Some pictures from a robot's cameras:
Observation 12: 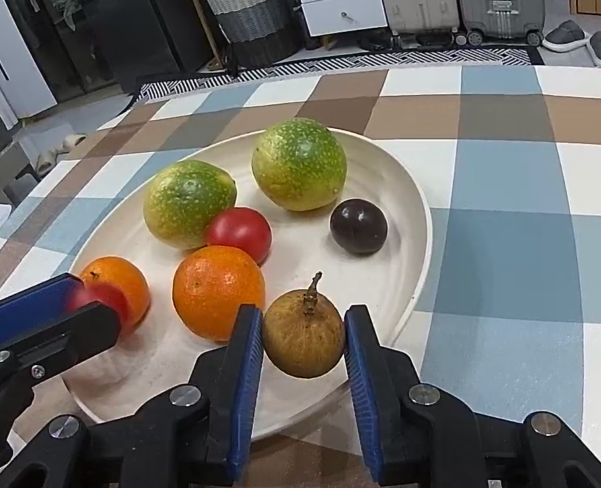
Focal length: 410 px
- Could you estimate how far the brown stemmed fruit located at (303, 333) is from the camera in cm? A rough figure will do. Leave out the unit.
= 11
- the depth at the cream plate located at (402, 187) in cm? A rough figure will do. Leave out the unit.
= 20
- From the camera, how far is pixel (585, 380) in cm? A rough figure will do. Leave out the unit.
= 13
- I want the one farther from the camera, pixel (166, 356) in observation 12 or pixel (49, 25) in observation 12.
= pixel (49, 25) in observation 12
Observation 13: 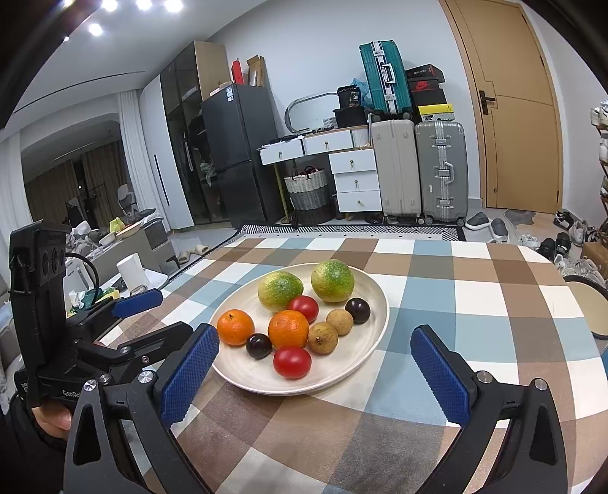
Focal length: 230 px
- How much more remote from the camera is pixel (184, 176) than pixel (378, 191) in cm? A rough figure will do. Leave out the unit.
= 91
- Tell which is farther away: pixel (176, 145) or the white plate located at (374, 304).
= pixel (176, 145)
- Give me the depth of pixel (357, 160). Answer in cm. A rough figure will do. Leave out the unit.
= 170
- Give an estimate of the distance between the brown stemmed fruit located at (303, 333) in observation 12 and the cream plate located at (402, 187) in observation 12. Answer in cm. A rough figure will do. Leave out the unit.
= 12
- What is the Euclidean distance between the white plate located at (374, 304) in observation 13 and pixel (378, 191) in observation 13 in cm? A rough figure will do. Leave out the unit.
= 169
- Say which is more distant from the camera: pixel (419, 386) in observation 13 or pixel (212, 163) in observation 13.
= pixel (212, 163) in observation 13
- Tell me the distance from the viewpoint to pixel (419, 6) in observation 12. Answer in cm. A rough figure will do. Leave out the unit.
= 146
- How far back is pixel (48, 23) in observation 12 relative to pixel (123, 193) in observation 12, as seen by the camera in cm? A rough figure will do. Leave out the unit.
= 178
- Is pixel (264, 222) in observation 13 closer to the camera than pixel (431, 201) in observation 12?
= no
